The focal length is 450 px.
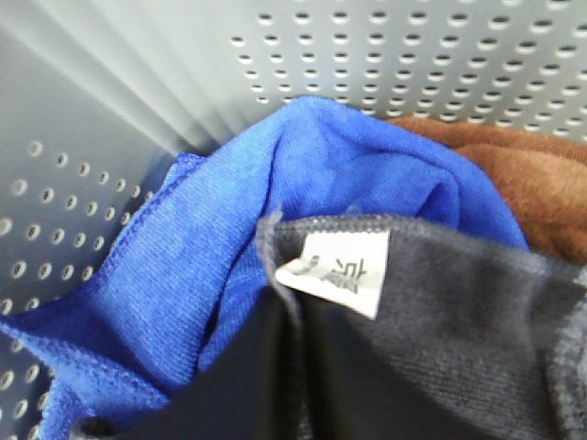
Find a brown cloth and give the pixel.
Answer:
(514,174)

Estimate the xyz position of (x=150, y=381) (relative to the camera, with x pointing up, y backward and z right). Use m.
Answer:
(-0.050, -0.125, -0.038)

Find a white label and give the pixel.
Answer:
[335, 270]

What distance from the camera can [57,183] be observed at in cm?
12.4

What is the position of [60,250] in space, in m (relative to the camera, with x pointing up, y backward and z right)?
(-0.014, -0.129, -0.065)

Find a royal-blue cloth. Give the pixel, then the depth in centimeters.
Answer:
(274, 202), 14.9 centimeters

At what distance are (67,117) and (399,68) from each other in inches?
3.78

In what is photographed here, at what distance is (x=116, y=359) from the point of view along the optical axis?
125 millimetres

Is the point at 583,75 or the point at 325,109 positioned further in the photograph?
the point at 325,109

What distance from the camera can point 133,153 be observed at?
0.152m

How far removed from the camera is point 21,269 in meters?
0.117

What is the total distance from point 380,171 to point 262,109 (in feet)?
0.175

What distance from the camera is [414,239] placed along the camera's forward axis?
5.05 inches

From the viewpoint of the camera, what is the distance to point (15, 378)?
12.0 centimetres

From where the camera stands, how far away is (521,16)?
4.35 inches

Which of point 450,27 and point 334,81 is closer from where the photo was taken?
point 450,27

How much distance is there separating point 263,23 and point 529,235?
0.116 m

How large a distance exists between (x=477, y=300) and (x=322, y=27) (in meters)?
0.089

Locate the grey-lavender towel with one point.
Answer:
(459, 312)

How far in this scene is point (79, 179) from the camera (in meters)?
0.131
